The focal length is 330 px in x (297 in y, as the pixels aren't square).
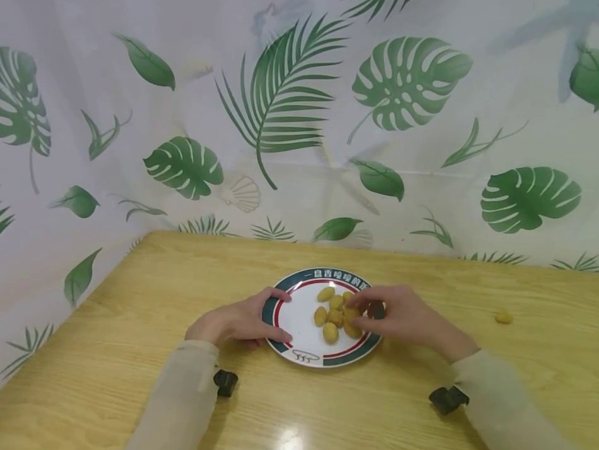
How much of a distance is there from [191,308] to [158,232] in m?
0.245

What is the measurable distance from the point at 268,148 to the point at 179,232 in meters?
0.333

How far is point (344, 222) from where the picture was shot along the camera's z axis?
0.626 meters

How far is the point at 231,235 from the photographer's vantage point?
0.717 metres

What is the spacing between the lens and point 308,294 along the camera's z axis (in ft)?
1.850

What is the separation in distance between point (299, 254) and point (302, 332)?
196 millimetres

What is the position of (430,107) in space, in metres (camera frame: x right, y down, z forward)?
(0.184, -0.183, 0.445)

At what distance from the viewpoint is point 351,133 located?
0.494 m

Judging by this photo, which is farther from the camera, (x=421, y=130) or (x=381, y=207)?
(x=381, y=207)

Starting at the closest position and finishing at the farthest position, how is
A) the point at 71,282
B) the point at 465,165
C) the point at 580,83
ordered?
1. the point at 580,83
2. the point at 465,165
3. the point at 71,282

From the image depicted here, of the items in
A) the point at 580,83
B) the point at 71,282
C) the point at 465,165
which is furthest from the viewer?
the point at 71,282

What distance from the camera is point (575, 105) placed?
1.326 feet

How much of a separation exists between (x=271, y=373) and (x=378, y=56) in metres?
0.499

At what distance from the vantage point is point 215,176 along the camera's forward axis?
24.03 inches

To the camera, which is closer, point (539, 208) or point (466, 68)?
point (466, 68)

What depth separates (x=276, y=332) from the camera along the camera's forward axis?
1.576 ft

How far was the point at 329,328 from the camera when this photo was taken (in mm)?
492

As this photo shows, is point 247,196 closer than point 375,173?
No

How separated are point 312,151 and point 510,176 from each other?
31.3 cm

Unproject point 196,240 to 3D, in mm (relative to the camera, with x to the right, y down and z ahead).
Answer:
(-219, 36, 719)

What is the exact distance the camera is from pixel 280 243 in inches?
27.31

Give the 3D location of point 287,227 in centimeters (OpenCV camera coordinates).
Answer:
(-2.3, 0.5, 66.5)

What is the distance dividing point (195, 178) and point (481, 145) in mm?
490
